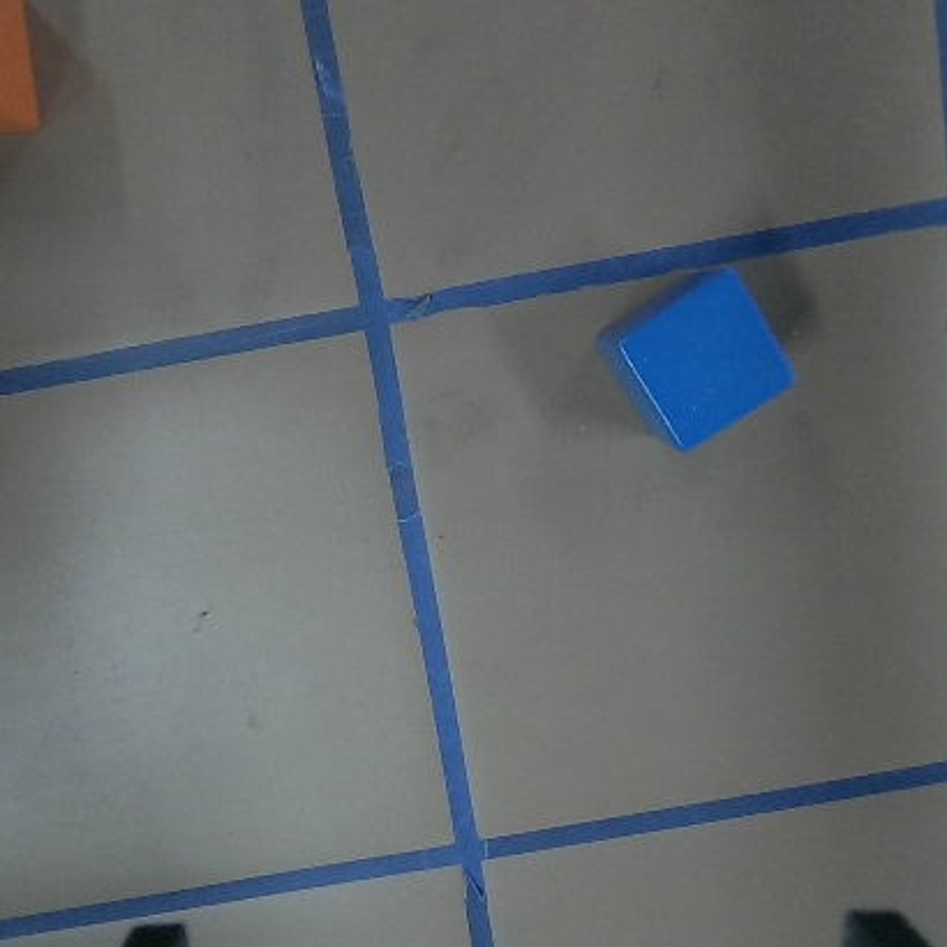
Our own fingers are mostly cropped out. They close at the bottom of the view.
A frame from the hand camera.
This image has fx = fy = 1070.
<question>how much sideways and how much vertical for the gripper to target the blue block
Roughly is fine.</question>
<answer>Right by 84 millimeters, up by 102 millimeters</answer>
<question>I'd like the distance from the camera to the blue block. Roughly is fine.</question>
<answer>388 millimeters</answer>
